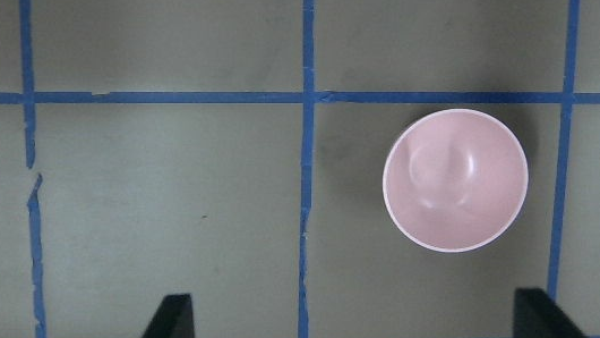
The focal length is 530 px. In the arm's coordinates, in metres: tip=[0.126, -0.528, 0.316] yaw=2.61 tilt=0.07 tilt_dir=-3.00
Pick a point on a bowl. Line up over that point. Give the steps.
Bowl: pixel (456, 168)
Going straight down, the gripper lands at: (309, 157)
Error right in the picture ≈ 0.134 m
Error up in the picture ≈ -0.014 m
Picture right, in the arm's axes = (cos(yaw), sin(yaw)) = (cos(2.61), sin(2.61)) = (-0.862, 0.507)
Picture up, in the arm's axes = (-sin(yaw), cos(yaw)) = (-0.507, -0.862)
Move = error right · picture right + error up · picture up = 0.134 · (-0.862, 0.507) + (-0.014) · (-0.507, -0.862) = (-0.108, 0.080) m
New position = tip + move = (0.126, -0.528) + (-0.108, 0.080) = (0.018, -0.448) m
Distance to move = √((-0.108)² + 0.080²) = 0.134 m
Lined up to begin with (within 0.02 m)? 0.134 ≥ 0.02, so no
